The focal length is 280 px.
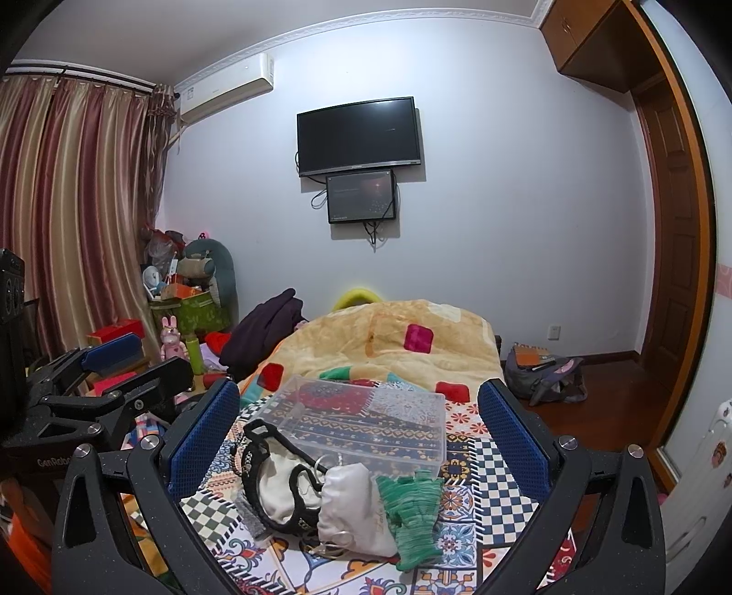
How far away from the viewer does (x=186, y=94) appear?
59.17 inches

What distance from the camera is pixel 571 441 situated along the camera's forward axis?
0.199 ft

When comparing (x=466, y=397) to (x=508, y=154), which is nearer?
(x=466, y=397)

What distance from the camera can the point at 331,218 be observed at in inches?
62.34

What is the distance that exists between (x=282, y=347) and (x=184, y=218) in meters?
1.711

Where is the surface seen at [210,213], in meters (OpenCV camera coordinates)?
(-1.100, -0.677, 1.834)

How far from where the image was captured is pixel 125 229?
143.9cm

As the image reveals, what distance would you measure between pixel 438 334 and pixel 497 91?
1.574 metres

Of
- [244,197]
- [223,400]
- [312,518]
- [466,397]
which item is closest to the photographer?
[223,400]

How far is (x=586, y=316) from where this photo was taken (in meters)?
1.429

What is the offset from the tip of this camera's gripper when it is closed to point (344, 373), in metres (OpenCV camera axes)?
(-0.034, 0.144, 0.587)

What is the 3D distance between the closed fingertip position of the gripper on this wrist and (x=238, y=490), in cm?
31.0

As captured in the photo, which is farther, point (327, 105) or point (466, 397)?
point (327, 105)

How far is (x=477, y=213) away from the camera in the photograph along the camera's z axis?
1.461 metres

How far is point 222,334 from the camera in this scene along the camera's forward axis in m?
1.239

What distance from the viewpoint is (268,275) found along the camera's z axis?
1.850 m

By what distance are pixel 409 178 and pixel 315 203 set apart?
1.938 feet

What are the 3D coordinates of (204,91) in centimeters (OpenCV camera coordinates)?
(-117.5, -163.2, 147.0)

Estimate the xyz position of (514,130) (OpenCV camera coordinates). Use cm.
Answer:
(93.8, -103.5, 126.6)

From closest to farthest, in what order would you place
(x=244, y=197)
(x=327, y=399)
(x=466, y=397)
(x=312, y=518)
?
1. (x=312, y=518)
2. (x=327, y=399)
3. (x=466, y=397)
4. (x=244, y=197)

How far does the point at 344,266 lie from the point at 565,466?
5.567 feet

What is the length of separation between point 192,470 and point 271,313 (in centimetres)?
106.1

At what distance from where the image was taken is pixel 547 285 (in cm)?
145.8

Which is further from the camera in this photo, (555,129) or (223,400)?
(555,129)

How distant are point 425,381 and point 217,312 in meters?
1.572

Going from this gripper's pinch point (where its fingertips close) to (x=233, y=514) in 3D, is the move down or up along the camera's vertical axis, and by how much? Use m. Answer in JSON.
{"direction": "down", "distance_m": 0.221}

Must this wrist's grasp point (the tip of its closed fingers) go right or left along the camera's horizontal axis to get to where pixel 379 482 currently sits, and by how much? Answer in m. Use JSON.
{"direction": "right", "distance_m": 0.021}
